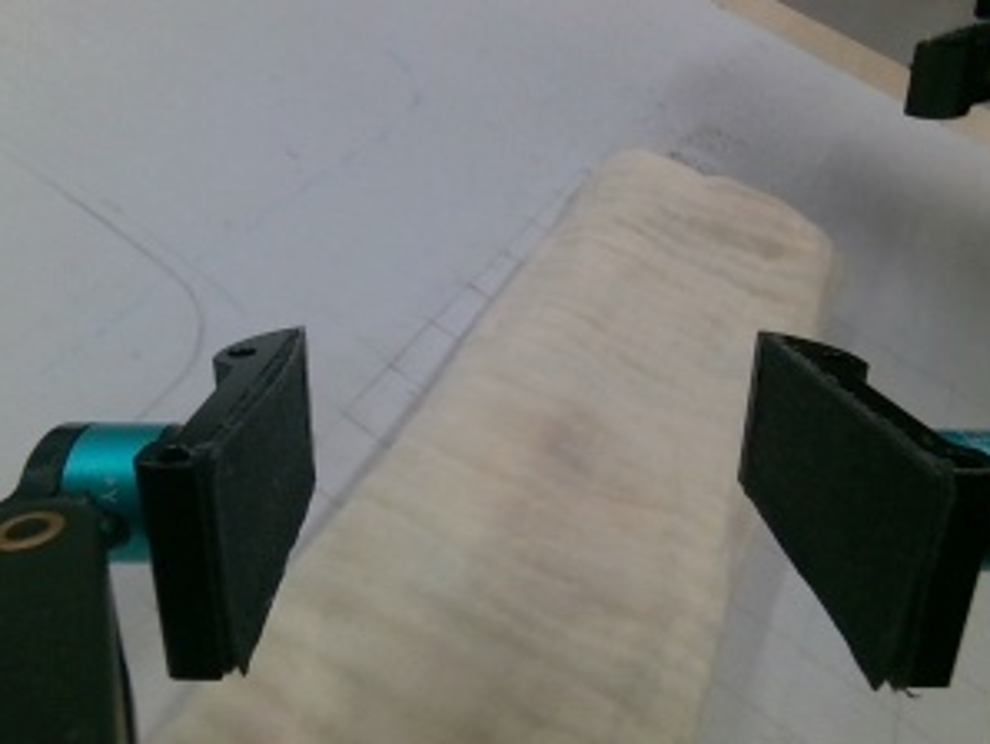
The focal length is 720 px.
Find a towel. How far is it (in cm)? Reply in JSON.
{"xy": [553, 496], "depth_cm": 16.2}
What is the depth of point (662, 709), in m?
0.14
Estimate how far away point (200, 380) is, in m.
0.17
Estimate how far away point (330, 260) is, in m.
0.21
